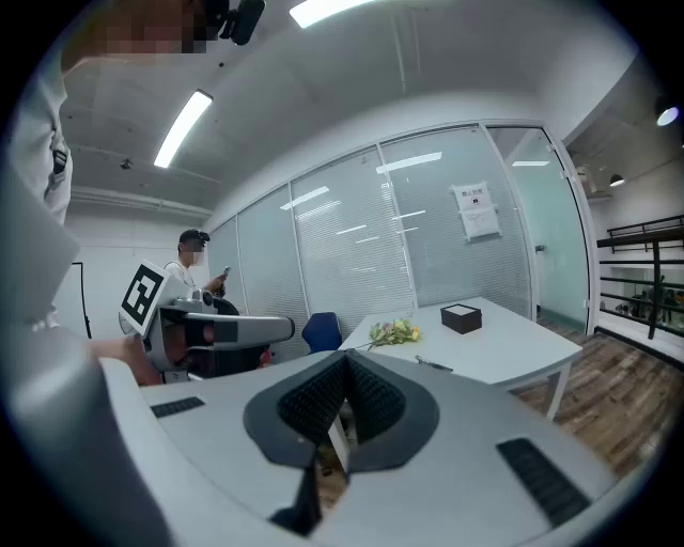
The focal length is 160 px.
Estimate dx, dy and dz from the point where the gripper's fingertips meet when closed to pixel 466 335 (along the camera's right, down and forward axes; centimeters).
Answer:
(58.5, 24.3, 52.7)

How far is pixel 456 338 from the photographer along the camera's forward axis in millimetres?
646

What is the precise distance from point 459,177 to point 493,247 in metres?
0.67

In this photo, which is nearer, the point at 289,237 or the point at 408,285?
the point at 408,285

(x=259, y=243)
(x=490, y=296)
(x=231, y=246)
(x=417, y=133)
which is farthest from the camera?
(x=231, y=246)

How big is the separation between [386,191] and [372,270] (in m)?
0.75

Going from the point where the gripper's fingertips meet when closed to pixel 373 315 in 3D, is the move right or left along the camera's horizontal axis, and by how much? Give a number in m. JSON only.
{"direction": "right", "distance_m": 0.264}

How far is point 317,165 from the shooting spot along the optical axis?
1.60 metres

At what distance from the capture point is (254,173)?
2021 millimetres

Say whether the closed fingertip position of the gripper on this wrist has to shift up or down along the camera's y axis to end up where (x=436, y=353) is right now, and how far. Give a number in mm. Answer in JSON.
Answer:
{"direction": "down", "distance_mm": 278}

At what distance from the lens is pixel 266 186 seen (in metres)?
1.93

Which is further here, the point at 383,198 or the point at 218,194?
the point at 218,194

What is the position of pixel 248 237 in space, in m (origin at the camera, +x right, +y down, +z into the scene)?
(-1.378, -0.518, 2.094)

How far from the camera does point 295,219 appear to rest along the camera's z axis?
5.791 ft

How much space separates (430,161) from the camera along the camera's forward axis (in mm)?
1214

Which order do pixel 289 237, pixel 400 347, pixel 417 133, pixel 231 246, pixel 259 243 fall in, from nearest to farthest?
pixel 400 347, pixel 417 133, pixel 289 237, pixel 259 243, pixel 231 246

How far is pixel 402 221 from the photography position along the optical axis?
53.07 inches

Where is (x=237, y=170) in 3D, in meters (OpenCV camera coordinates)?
(-1.818, -1.763, 2.183)

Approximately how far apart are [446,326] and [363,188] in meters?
1.36

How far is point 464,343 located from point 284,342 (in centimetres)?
194.8

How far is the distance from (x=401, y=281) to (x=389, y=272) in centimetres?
12.8

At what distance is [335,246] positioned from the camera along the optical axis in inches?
62.66

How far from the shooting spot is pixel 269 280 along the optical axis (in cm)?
195.6

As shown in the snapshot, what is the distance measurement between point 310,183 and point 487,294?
2089mm

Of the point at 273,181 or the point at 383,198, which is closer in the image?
the point at 383,198

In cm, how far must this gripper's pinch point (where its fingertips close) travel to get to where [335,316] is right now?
150.5

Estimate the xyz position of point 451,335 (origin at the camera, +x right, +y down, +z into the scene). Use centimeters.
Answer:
(52.5, 30.6, 68.2)
